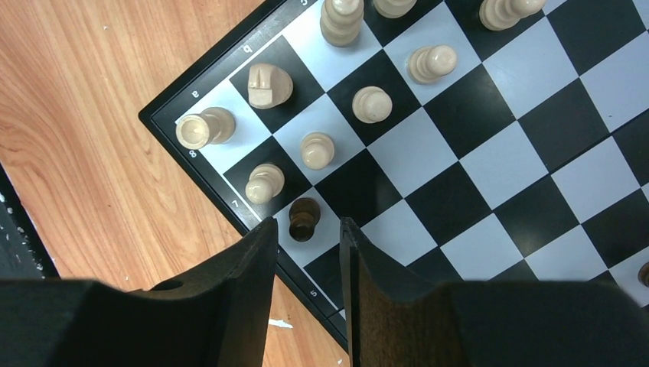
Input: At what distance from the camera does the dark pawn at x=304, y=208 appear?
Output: I'd say 0.154 meters.
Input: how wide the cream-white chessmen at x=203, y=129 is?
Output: About 0.012 meters, judging by the image.
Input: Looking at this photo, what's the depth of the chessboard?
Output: The camera is 0.159 meters from the chessboard.
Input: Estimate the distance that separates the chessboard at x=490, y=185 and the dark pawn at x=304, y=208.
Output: Roughly 0.090 meters.
